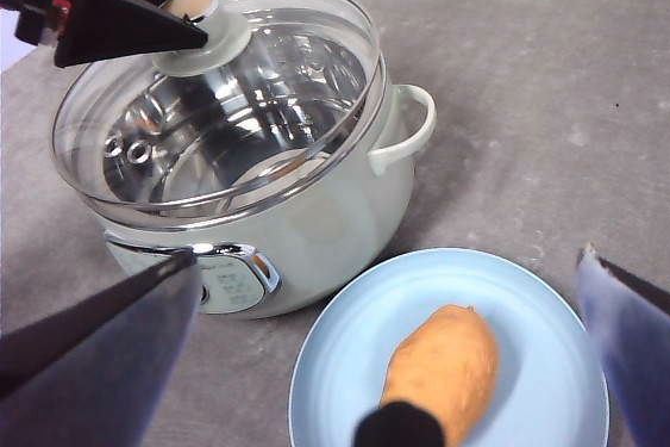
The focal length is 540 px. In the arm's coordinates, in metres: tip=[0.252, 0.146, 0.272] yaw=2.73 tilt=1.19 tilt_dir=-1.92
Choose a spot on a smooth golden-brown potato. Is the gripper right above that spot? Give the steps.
Smooth golden-brown potato: pixel (442, 370)
Where the gripper would land: below the image
Gap right in the image ≈ 0.004 m
Gap up in the image ≈ 0.065 m
Image right, in the arm's axes = (cos(yaw), sin(yaw)) = (cos(2.73), sin(2.73)) = (-0.916, 0.400)
Image up, in the arm's axes = (-sin(yaw), cos(yaw)) = (-0.400, -0.916)
Move = gap right × image right + gap up × image up = 0.004 × (-0.916, 0.400) + 0.065 × (-0.400, -0.916) = (-0.030, -0.058) m
Target = tip + move = (0.252, 0.146) + (-0.030, -0.058) = (0.222, 0.088) m
Length of the move = √((-0.030)² + (-0.058)²) = 0.065 m
Lined up (within 0.02 m)? 0.065 ≥ 0.02, so no
